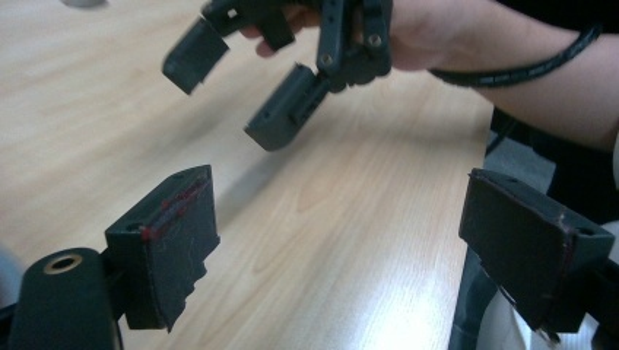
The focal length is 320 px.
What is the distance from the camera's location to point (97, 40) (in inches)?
13.63

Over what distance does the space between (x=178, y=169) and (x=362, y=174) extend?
0.498 ft

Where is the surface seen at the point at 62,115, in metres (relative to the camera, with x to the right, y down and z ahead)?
(-0.205, -0.049, 0.261)

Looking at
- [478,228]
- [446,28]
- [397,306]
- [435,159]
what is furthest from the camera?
[435,159]

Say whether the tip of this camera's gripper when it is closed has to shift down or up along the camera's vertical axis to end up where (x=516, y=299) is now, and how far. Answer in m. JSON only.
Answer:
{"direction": "down", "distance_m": 0.024}

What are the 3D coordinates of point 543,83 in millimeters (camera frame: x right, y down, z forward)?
(200, -77, 265)

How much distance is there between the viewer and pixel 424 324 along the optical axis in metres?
0.194

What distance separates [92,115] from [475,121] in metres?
0.395

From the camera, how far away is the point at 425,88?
406 millimetres

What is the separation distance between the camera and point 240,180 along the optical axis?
24.8 cm

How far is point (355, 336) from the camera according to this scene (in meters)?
0.183

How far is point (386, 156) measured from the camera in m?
0.298

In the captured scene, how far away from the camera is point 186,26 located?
0.403 m

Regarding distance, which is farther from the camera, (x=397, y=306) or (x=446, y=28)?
(x=446, y=28)

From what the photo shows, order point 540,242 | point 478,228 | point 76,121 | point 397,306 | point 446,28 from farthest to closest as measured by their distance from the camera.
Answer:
point 76,121 > point 446,28 > point 397,306 > point 478,228 > point 540,242

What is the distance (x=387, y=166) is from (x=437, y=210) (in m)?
0.057

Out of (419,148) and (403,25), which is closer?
(403,25)

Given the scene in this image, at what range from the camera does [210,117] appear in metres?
0.293

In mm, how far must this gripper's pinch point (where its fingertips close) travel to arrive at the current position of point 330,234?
122

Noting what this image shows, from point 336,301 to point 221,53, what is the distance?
0.558 feet

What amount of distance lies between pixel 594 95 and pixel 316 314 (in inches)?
11.44

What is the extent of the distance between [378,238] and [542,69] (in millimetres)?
193

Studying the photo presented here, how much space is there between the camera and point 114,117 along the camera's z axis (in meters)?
0.270

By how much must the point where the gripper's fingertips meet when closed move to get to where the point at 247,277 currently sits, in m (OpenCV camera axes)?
(-0.048, 0.058, 0.084)

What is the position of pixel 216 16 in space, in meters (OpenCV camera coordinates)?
(-0.054, -0.093, 0.185)

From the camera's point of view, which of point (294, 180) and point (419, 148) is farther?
point (419, 148)

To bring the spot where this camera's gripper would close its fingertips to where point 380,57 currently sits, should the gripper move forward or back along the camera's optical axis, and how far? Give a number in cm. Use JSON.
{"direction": "forward", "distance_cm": 3.1}
